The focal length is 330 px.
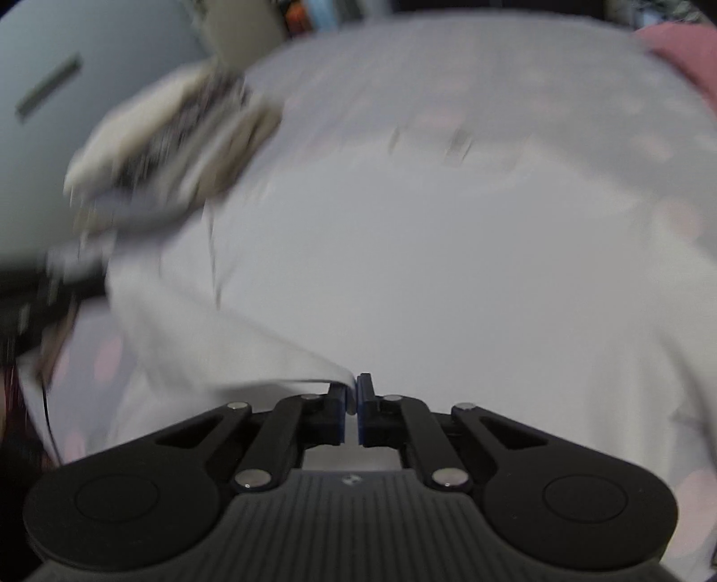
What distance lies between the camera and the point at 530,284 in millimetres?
252

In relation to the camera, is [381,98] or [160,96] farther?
[381,98]

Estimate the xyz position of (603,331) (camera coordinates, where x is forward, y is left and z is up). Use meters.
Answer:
(0.209, -0.190, -0.019)

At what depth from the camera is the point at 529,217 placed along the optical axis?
0.29 metres

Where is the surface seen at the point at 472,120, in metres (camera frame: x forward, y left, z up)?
(0.410, -0.165, 0.264)

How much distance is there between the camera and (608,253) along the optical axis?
24.2 cm

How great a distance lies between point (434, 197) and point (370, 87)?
1.297 ft

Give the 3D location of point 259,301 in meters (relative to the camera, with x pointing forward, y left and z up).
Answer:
(0.326, 0.095, 0.005)

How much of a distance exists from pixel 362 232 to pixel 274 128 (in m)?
0.37

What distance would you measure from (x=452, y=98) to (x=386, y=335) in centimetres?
43.0

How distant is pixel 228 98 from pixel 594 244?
581mm

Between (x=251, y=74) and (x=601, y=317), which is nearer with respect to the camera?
(x=601, y=317)

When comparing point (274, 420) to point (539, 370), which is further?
point (539, 370)

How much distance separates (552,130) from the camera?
0.36 meters

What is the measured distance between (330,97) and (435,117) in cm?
26.4

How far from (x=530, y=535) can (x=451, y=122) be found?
1.615 feet

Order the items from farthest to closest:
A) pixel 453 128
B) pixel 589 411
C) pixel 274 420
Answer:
1. pixel 453 128
2. pixel 589 411
3. pixel 274 420

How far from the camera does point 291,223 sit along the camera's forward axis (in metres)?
0.38

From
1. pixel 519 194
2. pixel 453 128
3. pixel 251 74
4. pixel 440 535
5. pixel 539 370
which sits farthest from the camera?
pixel 251 74

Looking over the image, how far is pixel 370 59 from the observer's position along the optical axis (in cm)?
68.2

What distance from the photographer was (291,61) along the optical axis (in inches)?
36.17

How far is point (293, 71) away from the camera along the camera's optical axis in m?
0.81

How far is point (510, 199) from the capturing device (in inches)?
12.17
